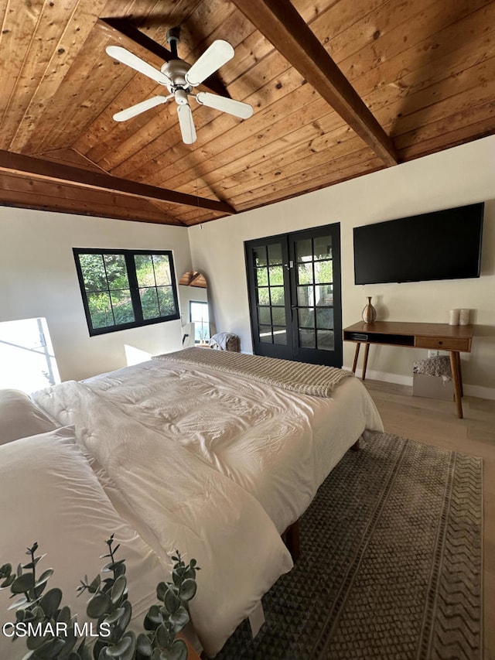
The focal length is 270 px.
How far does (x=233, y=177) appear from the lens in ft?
11.2

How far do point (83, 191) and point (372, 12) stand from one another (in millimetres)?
3443

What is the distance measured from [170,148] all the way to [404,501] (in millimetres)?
3774

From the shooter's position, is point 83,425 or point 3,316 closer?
point 83,425

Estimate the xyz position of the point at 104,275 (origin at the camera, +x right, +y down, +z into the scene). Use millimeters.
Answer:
(-2034, -772, 3809)

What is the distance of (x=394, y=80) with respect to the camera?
1.97 meters

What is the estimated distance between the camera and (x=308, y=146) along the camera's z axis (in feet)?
8.94

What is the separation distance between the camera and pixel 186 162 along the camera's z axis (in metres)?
3.19

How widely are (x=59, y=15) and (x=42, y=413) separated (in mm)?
2268

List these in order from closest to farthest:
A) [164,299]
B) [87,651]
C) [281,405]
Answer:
[87,651], [281,405], [164,299]

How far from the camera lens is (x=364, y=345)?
3293mm

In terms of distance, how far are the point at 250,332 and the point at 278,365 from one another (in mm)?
2343

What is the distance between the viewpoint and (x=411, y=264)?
2.69 metres

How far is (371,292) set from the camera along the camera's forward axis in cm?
310

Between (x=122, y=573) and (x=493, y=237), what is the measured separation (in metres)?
3.27

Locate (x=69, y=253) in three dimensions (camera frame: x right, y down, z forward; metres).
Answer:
(-2.29, -0.98, 3.44)

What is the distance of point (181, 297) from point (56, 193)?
2.17m

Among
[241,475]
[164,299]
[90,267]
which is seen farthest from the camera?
[164,299]

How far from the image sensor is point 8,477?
806 millimetres

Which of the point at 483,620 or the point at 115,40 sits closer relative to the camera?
the point at 483,620

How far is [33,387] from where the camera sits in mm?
3379

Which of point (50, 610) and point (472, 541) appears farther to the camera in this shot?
point (472, 541)

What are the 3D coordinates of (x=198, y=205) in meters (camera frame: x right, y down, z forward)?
(-0.65, -1.64, 3.52)
